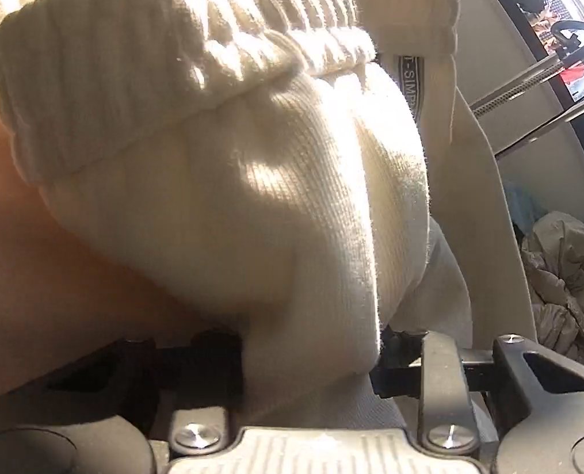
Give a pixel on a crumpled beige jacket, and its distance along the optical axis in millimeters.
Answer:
(569, 283), 1133 millimeters

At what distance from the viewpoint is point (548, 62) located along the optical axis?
3.145ft

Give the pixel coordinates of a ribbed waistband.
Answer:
(213,53)

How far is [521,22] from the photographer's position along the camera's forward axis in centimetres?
121.7

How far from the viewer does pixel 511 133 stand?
1345 millimetres

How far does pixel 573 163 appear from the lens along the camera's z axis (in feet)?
4.224

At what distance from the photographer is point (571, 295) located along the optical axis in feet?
3.558

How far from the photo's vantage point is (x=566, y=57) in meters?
0.914

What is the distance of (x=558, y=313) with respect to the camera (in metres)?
1.007

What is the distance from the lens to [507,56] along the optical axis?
49.55 inches
